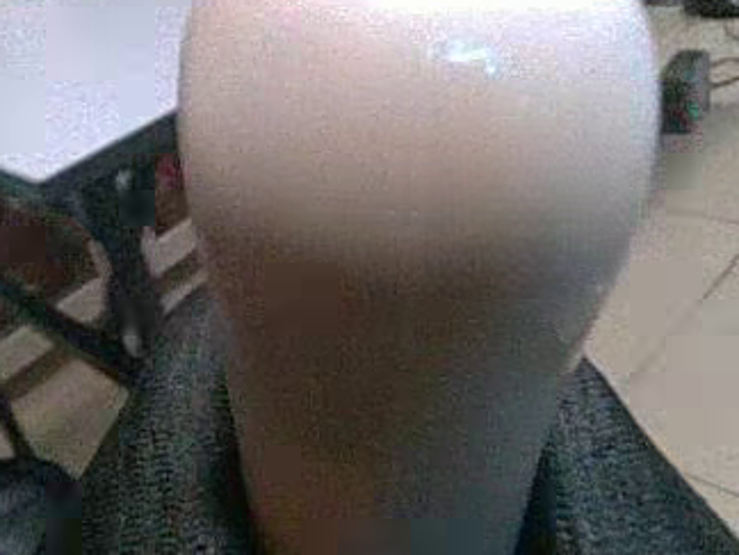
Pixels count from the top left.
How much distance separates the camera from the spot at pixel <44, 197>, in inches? approx. 19.8 in
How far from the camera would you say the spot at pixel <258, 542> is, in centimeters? approx. 6.6 cm
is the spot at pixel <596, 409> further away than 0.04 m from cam yes
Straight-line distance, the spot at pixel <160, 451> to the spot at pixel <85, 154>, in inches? approx. 18.9 in
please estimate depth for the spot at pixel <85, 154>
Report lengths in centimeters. approx. 51.6 cm
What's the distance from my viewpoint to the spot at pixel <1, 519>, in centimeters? approx. 94.4 cm
